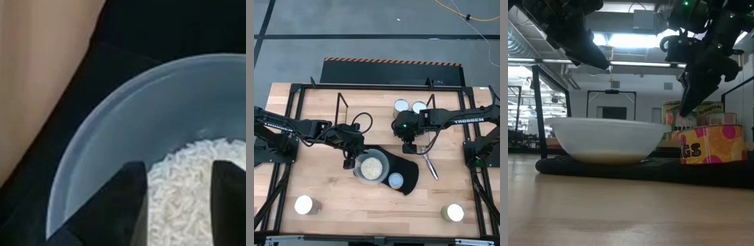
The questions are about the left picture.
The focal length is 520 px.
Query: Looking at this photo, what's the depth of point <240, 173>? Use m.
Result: 0.100 m
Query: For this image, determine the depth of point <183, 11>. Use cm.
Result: 29.9 cm
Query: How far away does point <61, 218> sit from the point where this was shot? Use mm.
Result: 203 mm
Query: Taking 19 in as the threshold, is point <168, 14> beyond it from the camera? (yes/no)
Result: no
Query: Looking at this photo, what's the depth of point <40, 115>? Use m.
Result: 0.288 m
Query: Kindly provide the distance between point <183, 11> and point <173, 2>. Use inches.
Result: 0.3 in
